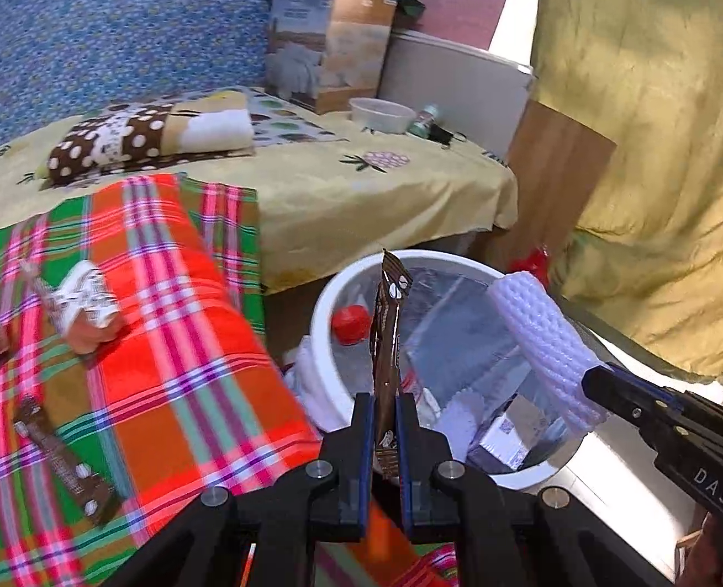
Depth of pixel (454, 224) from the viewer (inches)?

around 31.0 inches

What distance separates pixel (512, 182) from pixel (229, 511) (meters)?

around 0.989 meters

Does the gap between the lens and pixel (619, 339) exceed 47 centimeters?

yep

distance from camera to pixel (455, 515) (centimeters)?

around 6.2 centimeters

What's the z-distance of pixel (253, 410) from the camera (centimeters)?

around 16.8 centimeters

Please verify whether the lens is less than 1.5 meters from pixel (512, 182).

yep

